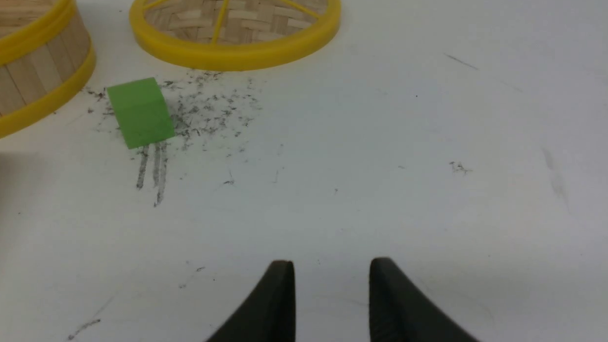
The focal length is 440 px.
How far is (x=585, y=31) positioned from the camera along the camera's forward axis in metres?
0.473

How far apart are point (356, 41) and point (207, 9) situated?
15.3 centimetres

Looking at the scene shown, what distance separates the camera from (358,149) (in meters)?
0.337

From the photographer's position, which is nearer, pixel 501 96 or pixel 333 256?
pixel 333 256

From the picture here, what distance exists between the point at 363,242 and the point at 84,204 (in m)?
0.185

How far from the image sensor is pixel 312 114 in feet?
1.214

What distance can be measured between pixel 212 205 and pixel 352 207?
9.2cm

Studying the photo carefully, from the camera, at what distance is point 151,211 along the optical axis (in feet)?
0.960

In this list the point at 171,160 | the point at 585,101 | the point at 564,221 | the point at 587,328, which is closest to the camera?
the point at 587,328

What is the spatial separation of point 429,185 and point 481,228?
0.153ft

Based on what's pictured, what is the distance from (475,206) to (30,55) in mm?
343

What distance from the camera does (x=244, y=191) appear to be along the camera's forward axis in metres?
0.305

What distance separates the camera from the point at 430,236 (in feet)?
0.899

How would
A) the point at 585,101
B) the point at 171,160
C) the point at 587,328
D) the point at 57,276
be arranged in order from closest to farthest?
1. the point at 587,328
2. the point at 57,276
3. the point at 171,160
4. the point at 585,101

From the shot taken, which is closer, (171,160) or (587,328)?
(587,328)

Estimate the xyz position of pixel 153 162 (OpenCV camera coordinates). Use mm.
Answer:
(-110, -6, 329)

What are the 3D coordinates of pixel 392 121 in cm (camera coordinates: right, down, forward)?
(7.2, -4.0, 36.1)

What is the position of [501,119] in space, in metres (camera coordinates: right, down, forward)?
(0.161, -0.041, 0.360)

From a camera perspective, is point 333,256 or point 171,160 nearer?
point 333,256

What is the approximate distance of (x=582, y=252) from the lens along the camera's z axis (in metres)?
0.263

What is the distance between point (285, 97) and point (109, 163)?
15.1 cm

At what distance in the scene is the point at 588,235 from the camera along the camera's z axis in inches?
10.72

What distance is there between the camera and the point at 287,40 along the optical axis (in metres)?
0.426
